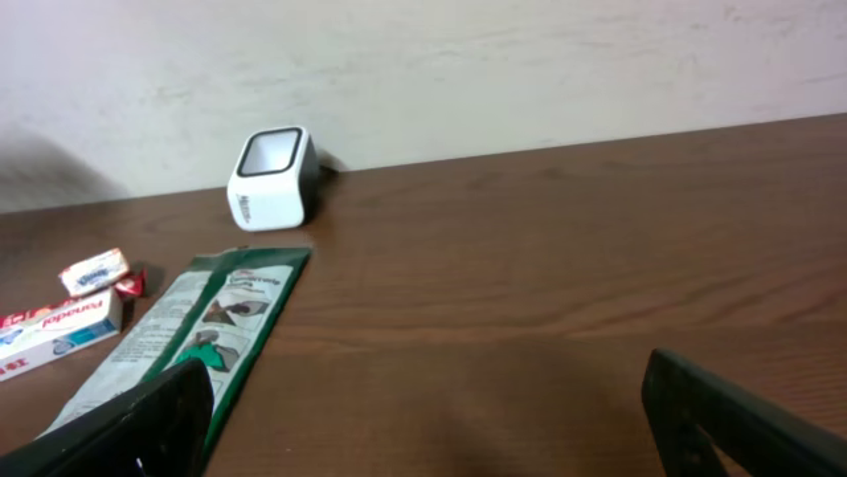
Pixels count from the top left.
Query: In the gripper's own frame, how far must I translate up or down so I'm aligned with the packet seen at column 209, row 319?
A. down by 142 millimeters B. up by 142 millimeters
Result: A
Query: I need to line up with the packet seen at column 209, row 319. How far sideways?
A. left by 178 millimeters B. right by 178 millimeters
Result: A
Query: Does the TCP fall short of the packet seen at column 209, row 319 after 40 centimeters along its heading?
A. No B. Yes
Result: A
